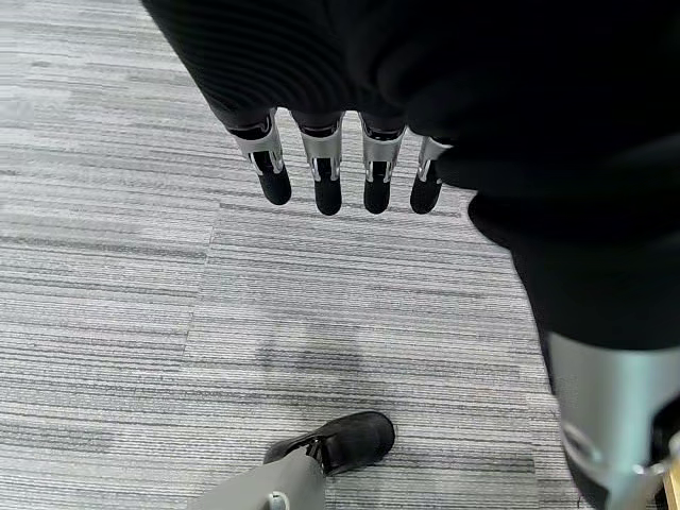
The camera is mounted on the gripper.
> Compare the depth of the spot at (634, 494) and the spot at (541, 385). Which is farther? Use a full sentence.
For the spot at (634, 494) versus the spot at (541, 385), the deeper object is the spot at (541, 385).
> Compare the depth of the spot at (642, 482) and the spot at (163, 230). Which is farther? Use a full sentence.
For the spot at (642, 482) versus the spot at (163, 230), the deeper object is the spot at (163, 230).
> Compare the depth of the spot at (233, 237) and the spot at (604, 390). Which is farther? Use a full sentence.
For the spot at (233, 237) versus the spot at (604, 390), the deeper object is the spot at (233, 237).
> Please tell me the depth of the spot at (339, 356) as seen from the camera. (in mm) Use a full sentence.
In camera coordinates, the spot at (339, 356) has a depth of 516 millimetres.
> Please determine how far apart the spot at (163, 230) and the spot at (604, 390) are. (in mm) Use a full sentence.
The estimated distance from the spot at (604, 390) to the spot at (163, 230) is 616 millimetres.
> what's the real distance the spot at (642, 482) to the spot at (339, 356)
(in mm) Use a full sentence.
The distance separating the spot at (642, 482) and the spot at (339, 356) is roughly 412 millimetres.
